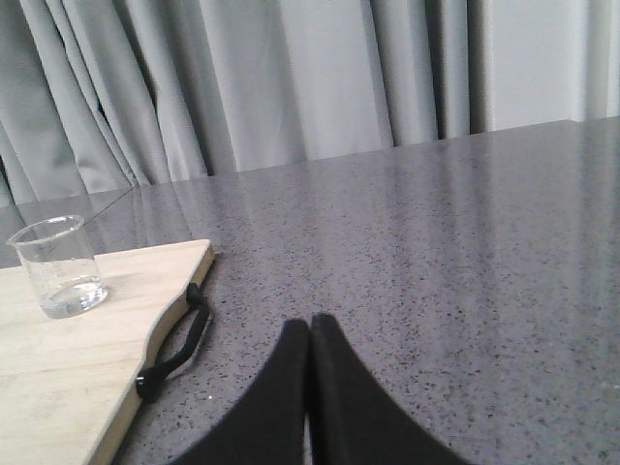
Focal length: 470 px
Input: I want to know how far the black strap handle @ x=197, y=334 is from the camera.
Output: ~0.302 metres.
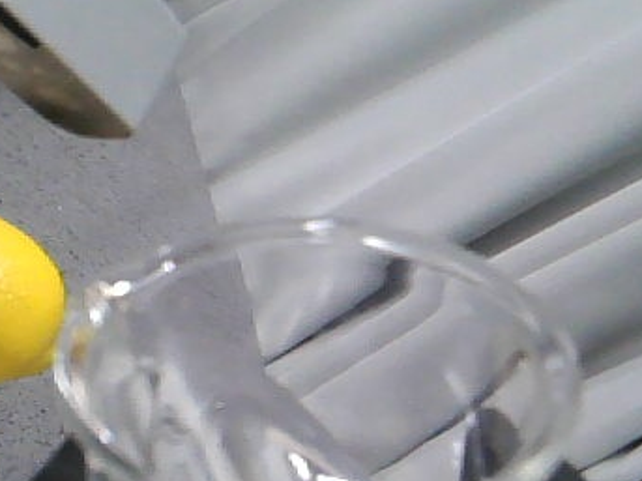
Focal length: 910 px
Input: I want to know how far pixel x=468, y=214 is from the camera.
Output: ~0.703 metres.
